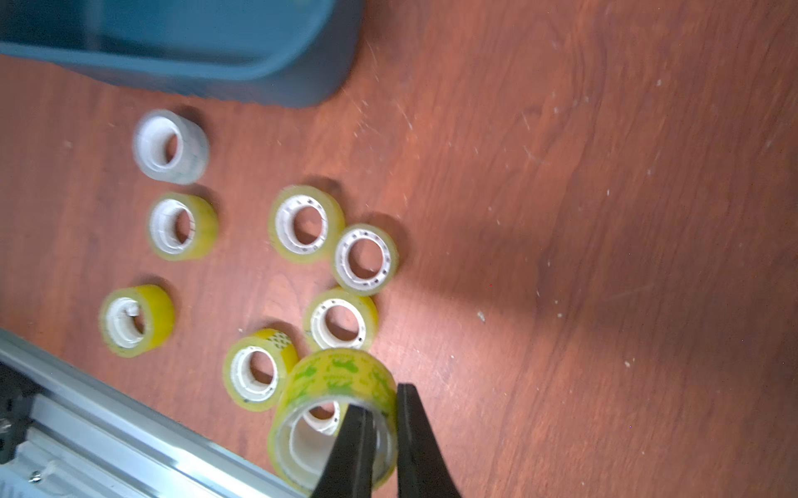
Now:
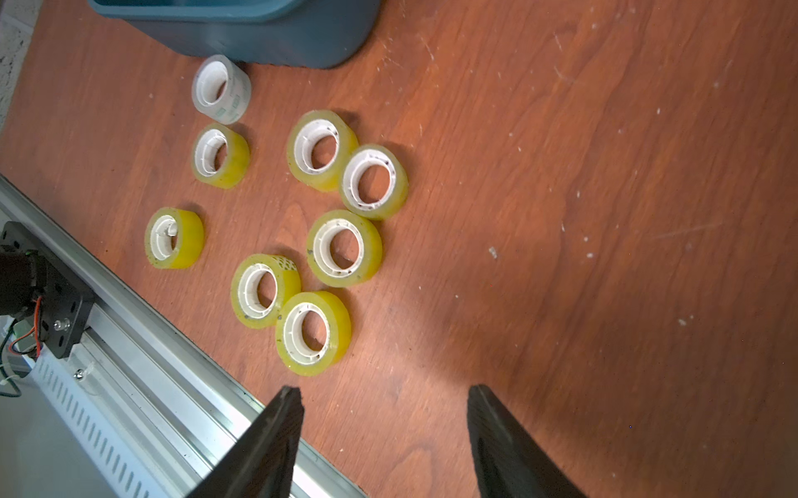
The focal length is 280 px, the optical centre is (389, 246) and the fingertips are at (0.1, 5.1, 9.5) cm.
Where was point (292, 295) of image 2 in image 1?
[292, 367]
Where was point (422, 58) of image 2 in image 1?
[401, 127]
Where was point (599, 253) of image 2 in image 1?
[566, 313]
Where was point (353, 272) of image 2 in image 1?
[354, 346]
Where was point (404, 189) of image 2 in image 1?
[395, 261]
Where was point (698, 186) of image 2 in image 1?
[637, 256]
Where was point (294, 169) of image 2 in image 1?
[278, 245]
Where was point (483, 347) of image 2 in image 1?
[479, 397]
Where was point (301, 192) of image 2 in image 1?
[286, 262]
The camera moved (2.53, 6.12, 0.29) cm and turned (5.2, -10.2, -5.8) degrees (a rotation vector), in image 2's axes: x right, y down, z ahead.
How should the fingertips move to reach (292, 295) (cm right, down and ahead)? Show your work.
Same point in image 1: (292, 367)
Lens distortion: small
With the camera's turn undone = (292, 367) rotated by (-5.2, 10.2, 5.8) degrees = (330, 384)
Disparity in y = 384 - 295 = 89 px
Pixels from centre = 384 - 246 = 138 px
Depth = (focal length * move down - pixels from centre * move ahead) / disparity = (280 * 6.12 - 138 * 0.29) / 89 = (1713.6 - 40.02) / 89 = 1673.58 / 89 = 18.8 cm
Right of the camera ~ -6.5 cm
Down from the camera ~ 3.1 cm
From the fingertips = (right, down, depth) - fingertips = (-6.5, 3.1, 18.8) - (0.1, 5.1, 9.5) = (-6.6, -2.0, 9.3) cm
Would closing now pinch that exact spot? no
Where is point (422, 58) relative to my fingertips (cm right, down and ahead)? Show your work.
Same point in image 1: (401, 127)
Lens distortion: small
With the camera's turn undone = (401, 127) rotated by (-5.2, 10.2, 5.8) degrees = (461, 158)
Disparity in y = 158 - 58 = 100 px
Pixels from centre = 158 - 246 = -88 px
Depth = (focal length * move down - pixels from centre * move ahead) / disparity = (280 * 6.12 - (-88) * 0.29) / 100 = (1713.6 - (-25.52)) / 100 = 1739.12 / 100 = 17.4 cm
Right of the camera ~ 2.1 cm
Down from the camera ~ -10.9 cm
From the fingertips = (right, down, depth) - fingertips = (2.1, -10.9, 17.4) - (0.1, 5.1, 9.5) = (2.0, -16.0, 7.9) cm
Would closing now pinch that exact spot? no
